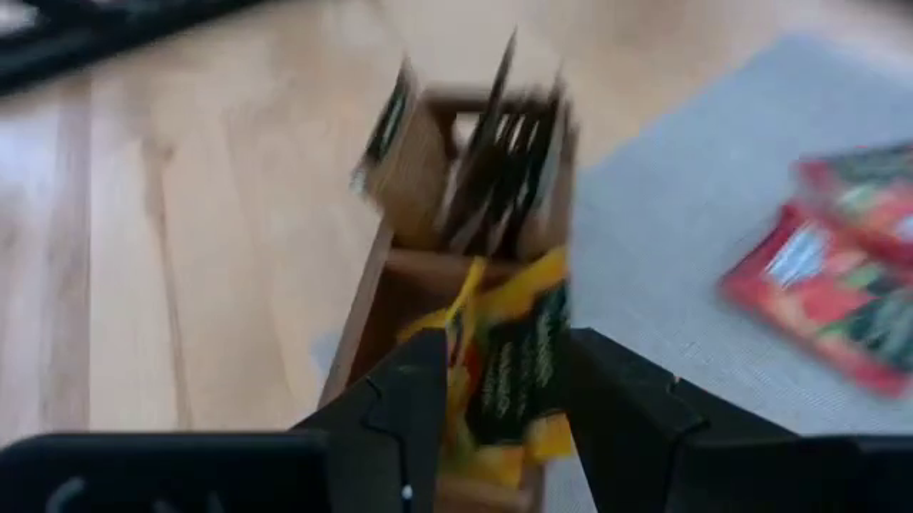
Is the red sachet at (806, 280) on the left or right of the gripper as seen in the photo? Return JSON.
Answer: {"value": "right"}
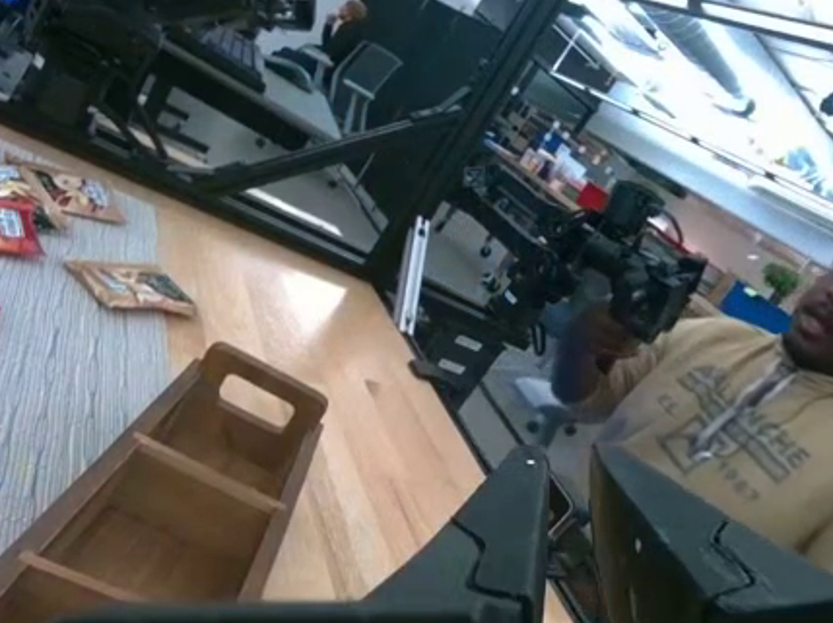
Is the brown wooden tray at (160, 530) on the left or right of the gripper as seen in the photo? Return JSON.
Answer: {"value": "left"}
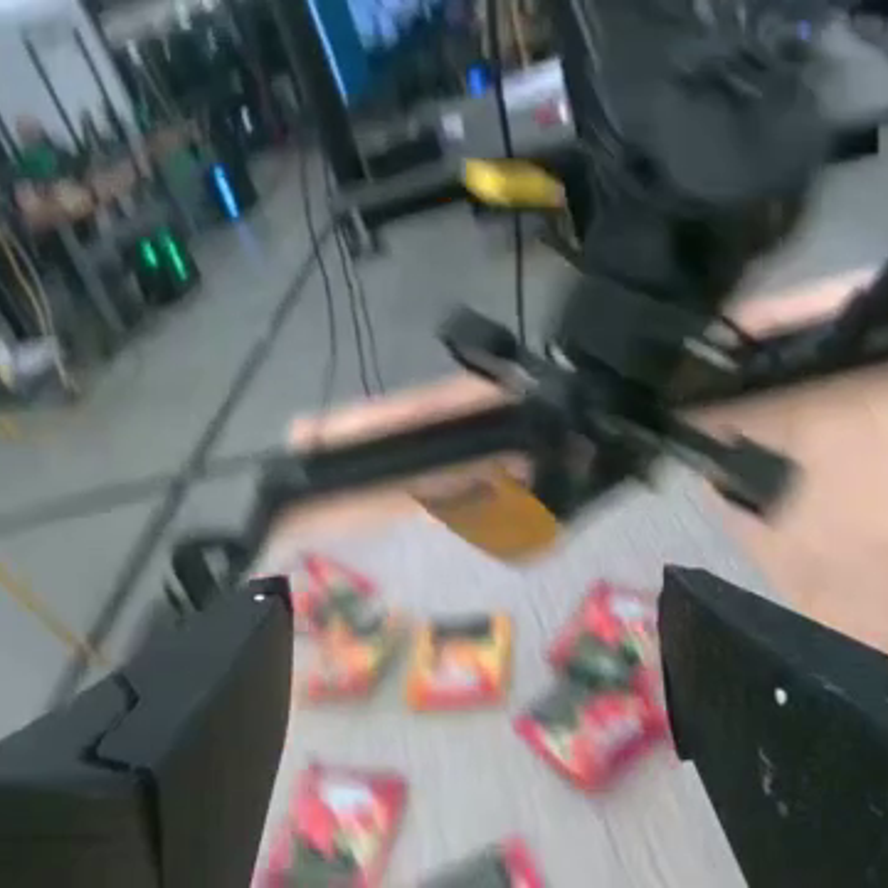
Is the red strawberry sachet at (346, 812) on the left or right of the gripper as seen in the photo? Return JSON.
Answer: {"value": "left"}
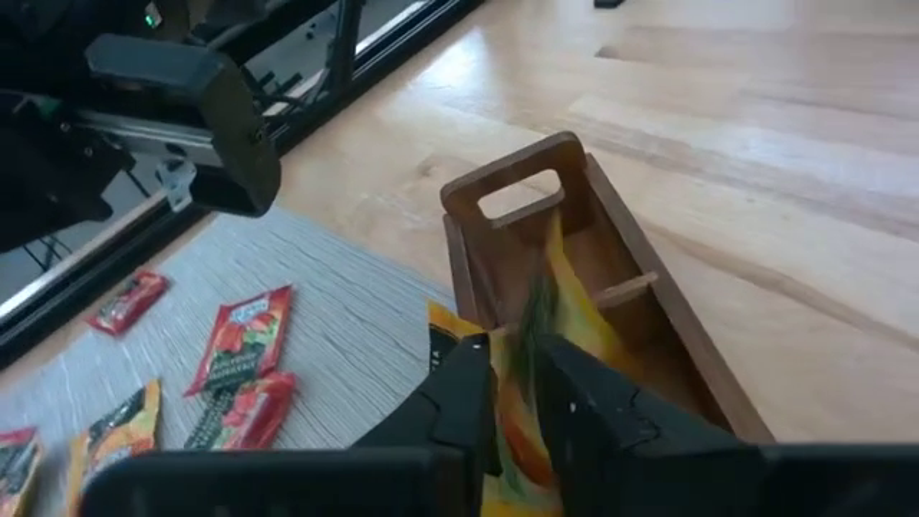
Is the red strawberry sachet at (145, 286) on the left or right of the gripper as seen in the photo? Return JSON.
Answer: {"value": "left"}
